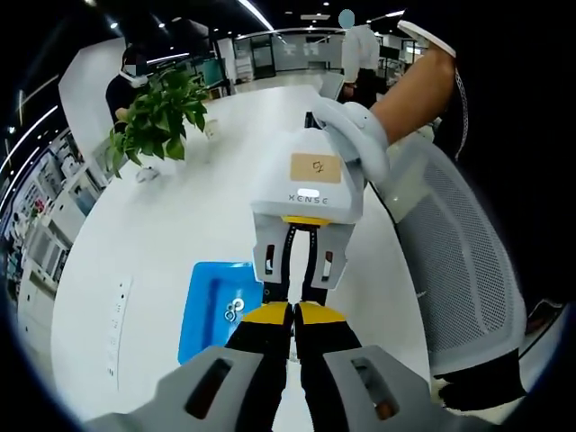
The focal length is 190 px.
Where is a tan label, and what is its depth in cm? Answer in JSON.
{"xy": [320, 168], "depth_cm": 9.2}
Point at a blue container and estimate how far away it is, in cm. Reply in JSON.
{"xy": [211, 319], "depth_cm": 25.4}
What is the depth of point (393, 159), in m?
0.369
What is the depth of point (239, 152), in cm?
59.0
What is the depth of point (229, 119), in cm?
86.1
